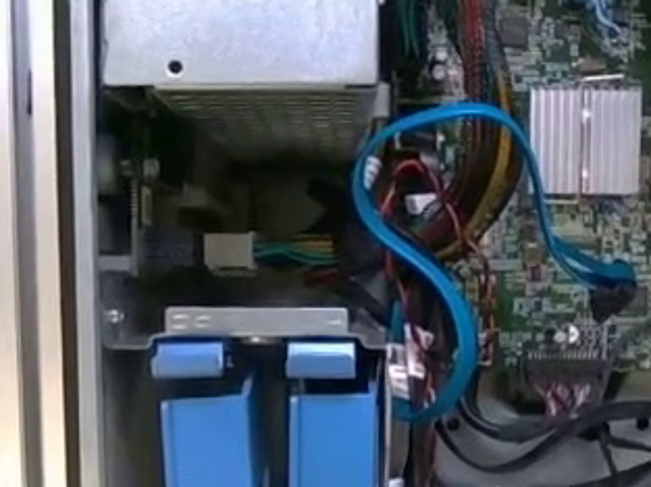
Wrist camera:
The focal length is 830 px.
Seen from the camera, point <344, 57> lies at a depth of 19.2 centimetres.
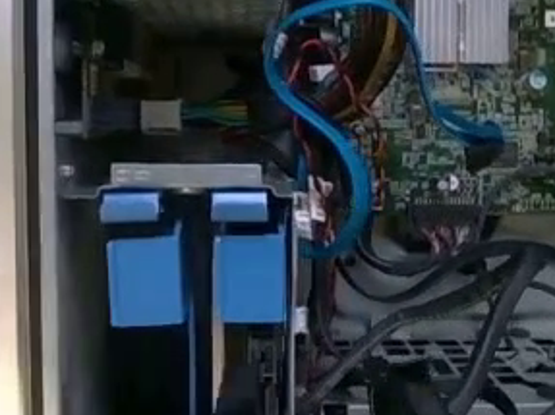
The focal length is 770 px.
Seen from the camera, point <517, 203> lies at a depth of 37.0 centimetres.
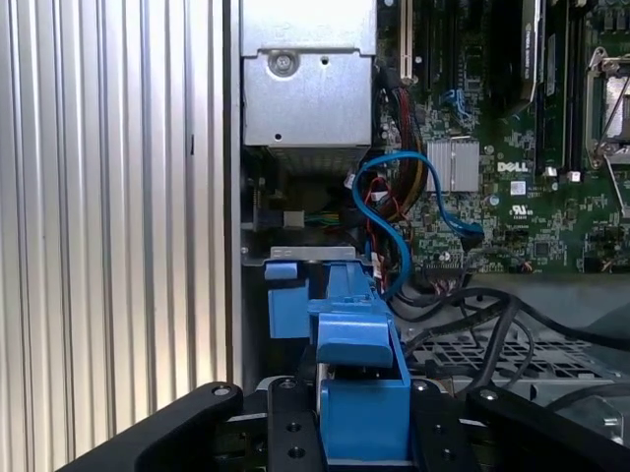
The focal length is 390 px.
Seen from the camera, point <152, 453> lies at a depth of 8.4 centimetres.
